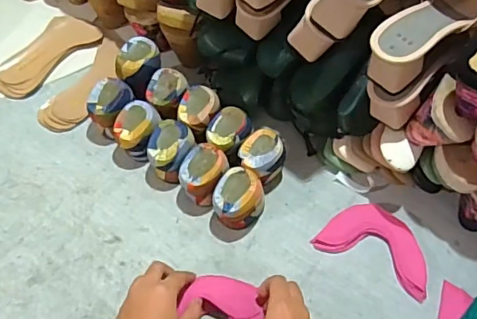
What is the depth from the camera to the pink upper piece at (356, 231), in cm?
62.1
